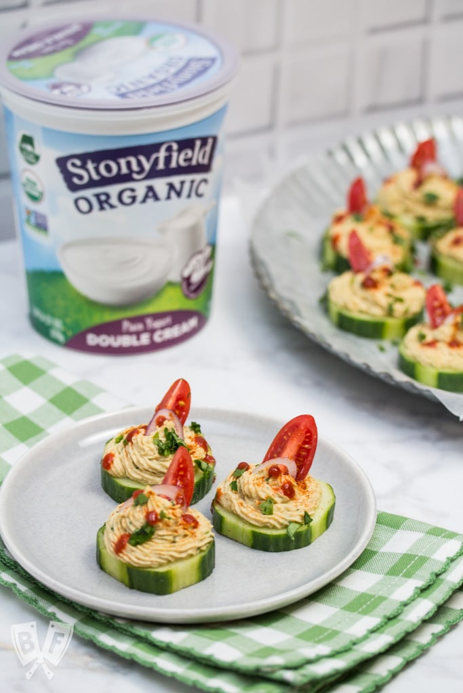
Find the distance between the piped hummus swirl at (164, 537) and the camera. Answer in a sentence.
Answer:
The depth of the piped hummus swirl at (164, 537) is 64.7 centimeters.
Taking the cucumber slice at (275, 536) as the reference, how far behind it is the surface at (428, 340) in depth? Answer in a sentence.
Answer:
From the viewpoint, the surface at (428, 340) is farther than the cucumber slice at (275, 536) by approximately 14.8 centimeters.
Could you estimate how far the red tomato slice at (295, 443) is from the camera? Answer in a sentence.
Answer:
The depth at the red tomato slice at (295, 443) is 69.1 centimeters.
distance camera the appetizer bite at (159, 535)
Answer in a sentence.
Answer:
The camera sees the appetizer bite at (159, 535) at a depth of 64.7 centimeters.
Depth estimate for the surface at (190, 200), please. Answer in a sentence.
Answer:
The range from the camera to the surface at (190, 200) is 80.4 centimeters.
Guess how far the surface at (1, 196) is from the lens. Answer in a sentence.
Answer:
Along the camera's viewing axis, the surface at (1, 196) is 94.8 centimeters out.
Range to the surface at (157, 278)? Answer in a sentence.
Answer:
Measured from the camera, the surface at (157, 278) is 81.7 centimeters away.
